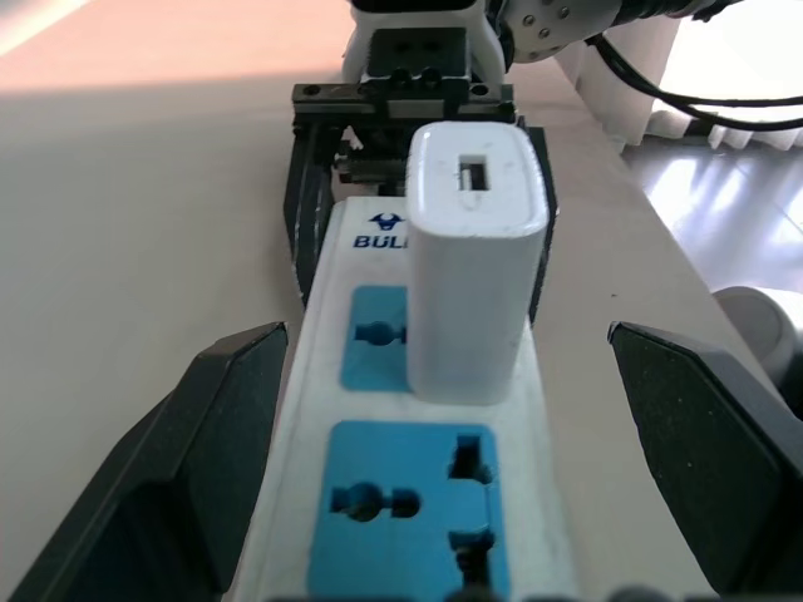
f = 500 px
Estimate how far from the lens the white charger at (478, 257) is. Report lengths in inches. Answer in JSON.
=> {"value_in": 3.1}
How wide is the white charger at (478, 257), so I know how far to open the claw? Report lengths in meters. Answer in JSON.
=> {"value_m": 0.021}
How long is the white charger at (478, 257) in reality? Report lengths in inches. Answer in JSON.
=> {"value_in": 2.2}
